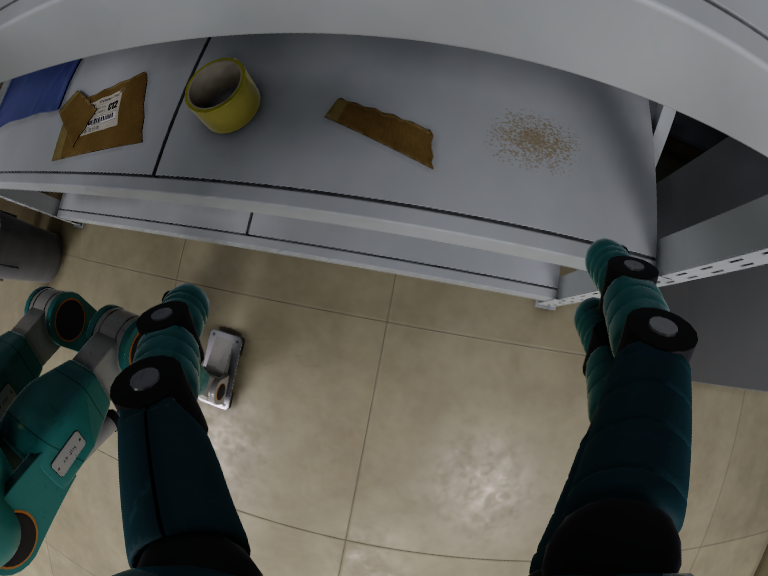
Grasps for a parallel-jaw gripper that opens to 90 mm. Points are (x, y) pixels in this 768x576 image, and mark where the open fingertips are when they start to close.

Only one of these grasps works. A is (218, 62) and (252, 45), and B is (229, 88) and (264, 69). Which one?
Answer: B

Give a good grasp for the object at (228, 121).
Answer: [[231, 89], [270, 87]]

